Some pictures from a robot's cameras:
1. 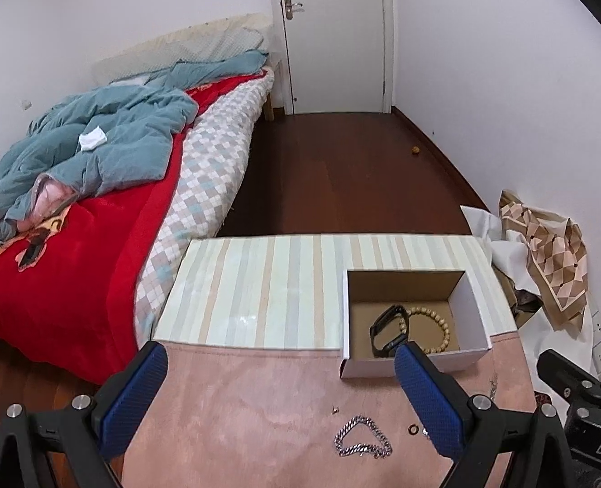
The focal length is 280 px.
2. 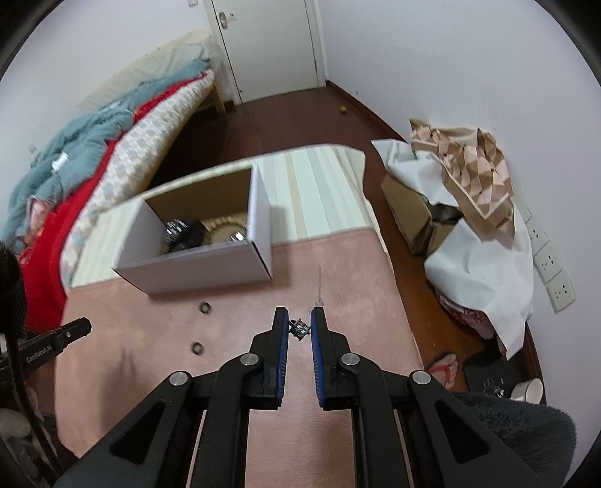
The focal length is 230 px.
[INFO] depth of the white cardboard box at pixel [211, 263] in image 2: 21.2 cm.
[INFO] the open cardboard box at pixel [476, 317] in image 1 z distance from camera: 29.1 cm.
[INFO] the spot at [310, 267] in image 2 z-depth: 25.3 cm.
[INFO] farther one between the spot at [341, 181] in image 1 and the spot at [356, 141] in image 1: The spot at [356, 141] in image 1.
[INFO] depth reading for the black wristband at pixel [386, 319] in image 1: 34.9 cm.
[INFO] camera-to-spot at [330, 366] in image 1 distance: 32.5 cm.
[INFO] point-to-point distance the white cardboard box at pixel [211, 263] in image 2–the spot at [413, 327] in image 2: 60.5 cm.
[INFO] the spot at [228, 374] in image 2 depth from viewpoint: 6.6 cm.
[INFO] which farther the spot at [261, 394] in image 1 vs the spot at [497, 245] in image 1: The spot at [497, 245] in image 1.
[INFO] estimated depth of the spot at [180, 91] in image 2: 101.8 cm.
